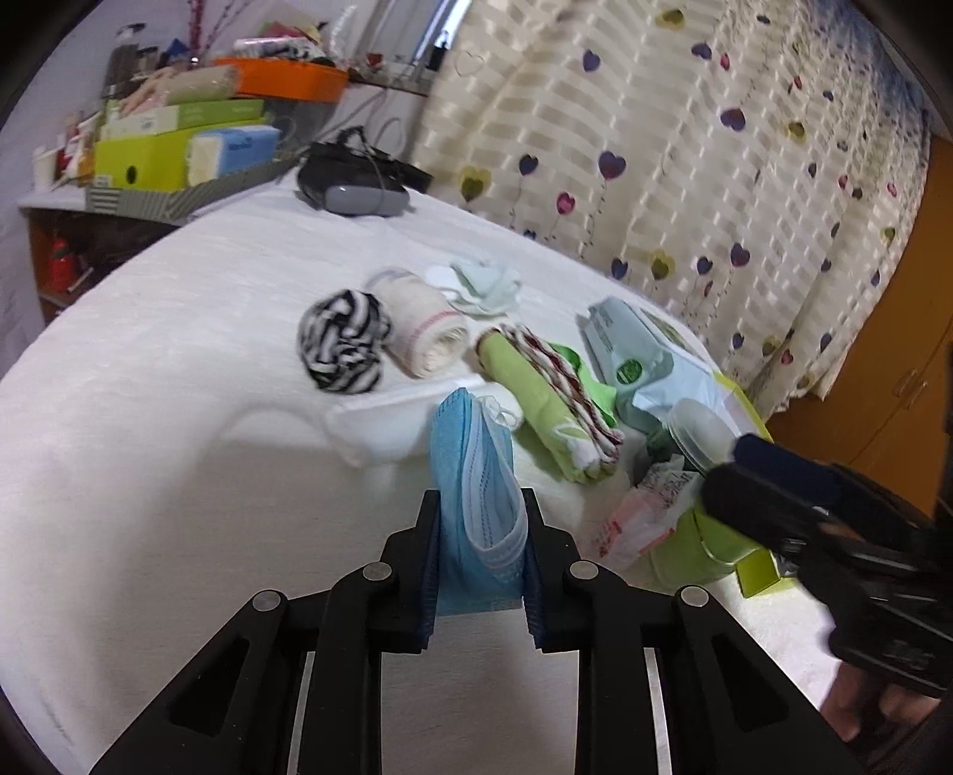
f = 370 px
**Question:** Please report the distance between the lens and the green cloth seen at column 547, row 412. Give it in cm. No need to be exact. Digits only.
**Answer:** 19

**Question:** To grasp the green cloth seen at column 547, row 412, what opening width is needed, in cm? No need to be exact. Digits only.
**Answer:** 2

